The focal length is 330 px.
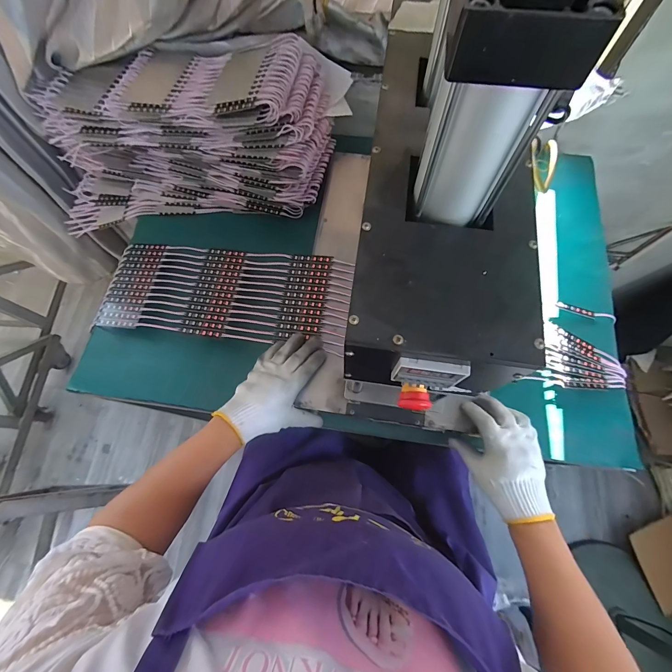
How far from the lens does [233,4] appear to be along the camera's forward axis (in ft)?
2.013

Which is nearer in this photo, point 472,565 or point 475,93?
point 475,93

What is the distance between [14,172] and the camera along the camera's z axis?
2.353 ft

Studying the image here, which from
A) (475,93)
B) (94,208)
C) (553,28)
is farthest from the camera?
(94,208)

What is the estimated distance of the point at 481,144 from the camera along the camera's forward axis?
193 millimetres

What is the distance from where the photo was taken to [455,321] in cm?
21.9

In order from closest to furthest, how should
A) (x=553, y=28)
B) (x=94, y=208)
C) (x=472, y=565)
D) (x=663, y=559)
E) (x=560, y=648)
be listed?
(x=553, y=28), (x=560, y=648), (x=472, y=565), (x=94, y=208), (x=663, y=559)

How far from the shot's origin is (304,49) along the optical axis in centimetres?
59.2

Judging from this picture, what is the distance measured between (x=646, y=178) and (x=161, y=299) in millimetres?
1134

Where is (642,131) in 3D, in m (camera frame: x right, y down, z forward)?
(0.664, -0.444, 0.715)

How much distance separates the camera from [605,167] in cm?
79.2

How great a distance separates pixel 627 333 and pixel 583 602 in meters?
1.184

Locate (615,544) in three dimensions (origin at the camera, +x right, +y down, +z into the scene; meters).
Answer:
(0.908, 0.680, 1.074)

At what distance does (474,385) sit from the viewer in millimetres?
291

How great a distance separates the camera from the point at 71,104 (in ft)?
2.044

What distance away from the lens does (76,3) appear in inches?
21.33

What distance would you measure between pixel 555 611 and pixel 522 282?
0.374 metres

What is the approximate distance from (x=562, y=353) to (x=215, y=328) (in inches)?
22.82

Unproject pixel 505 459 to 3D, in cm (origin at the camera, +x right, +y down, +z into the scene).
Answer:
(21.8, 15.8, 42.4)

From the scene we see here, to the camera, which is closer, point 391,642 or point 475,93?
point 475,93

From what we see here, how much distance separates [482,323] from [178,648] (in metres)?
0.269

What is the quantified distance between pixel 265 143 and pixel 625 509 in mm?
1525

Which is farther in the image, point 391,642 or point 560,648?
point 560,648
